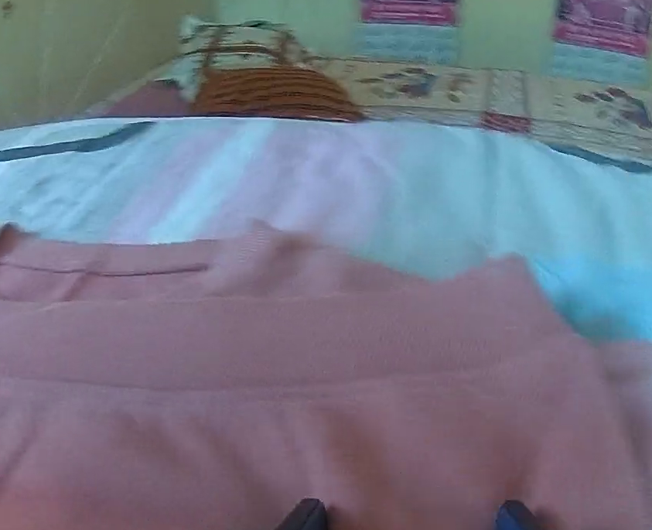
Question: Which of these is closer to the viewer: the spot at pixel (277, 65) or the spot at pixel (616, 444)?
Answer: the spot at pixel (616, 444)

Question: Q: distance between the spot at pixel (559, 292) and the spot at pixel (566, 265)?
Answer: about 0.023 meters

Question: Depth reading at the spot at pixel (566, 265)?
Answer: about 0.253 meters

